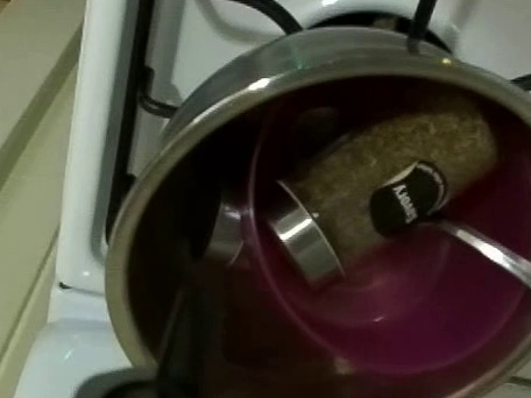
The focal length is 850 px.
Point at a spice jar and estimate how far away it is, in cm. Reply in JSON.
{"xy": [386, 176], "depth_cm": 30.4}
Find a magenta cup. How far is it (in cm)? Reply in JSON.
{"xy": [422, 304], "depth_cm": 35.0}
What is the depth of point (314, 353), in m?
0.364
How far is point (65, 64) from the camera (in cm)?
91.2
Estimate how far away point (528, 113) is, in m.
0.276
